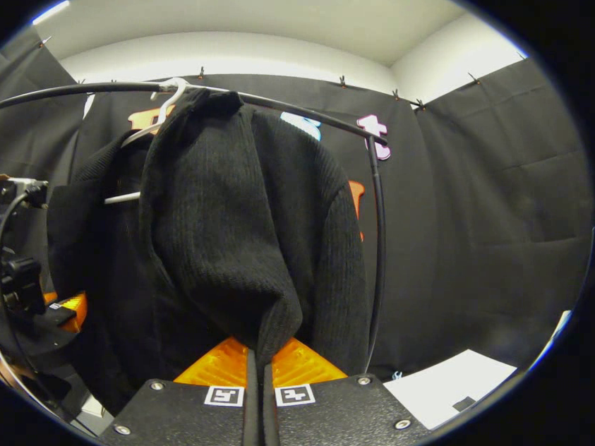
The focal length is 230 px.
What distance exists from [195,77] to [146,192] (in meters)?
1.374

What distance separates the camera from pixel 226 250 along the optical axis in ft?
0.367

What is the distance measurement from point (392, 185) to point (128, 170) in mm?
1154

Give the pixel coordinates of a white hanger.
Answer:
[167, 105]

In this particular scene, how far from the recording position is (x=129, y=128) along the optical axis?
2.673ft

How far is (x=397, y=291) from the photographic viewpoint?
1062mm

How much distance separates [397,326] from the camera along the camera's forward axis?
105.6 cm

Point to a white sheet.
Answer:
(453, 388)

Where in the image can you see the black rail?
[82, 89]

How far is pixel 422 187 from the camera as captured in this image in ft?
3.777

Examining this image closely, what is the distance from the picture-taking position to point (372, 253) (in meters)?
1.045

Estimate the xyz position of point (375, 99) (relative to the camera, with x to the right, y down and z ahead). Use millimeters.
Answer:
(563, -899, 1225)

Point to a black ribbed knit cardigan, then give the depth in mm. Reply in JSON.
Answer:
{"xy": [238, 236], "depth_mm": 118}

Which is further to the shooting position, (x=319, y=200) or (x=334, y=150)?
(x=334, y=150)

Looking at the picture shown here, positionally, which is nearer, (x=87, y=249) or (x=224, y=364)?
(x=224, y=364)

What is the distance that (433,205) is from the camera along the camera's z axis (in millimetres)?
1152

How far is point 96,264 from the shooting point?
184mm

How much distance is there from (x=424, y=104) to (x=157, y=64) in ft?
6.416

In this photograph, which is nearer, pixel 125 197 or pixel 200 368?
pixel 200 368

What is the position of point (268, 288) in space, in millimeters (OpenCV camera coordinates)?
(-13, 37, 106)

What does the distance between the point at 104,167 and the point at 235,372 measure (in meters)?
0.292
